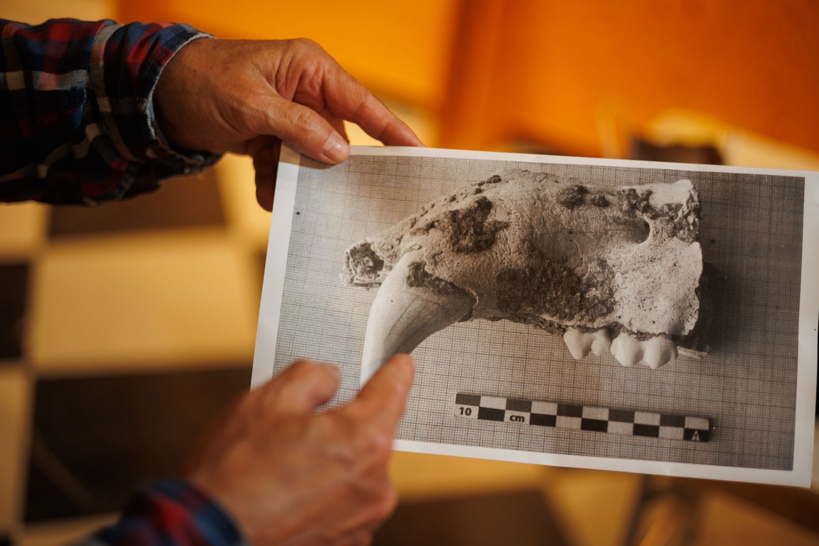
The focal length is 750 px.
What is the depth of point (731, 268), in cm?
41.5
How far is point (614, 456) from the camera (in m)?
0.408
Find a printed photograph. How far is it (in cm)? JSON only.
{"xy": [559, 301], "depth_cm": 41.6}
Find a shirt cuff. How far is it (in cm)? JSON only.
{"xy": [136, 88], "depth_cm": 42.5}
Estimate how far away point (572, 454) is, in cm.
41.0
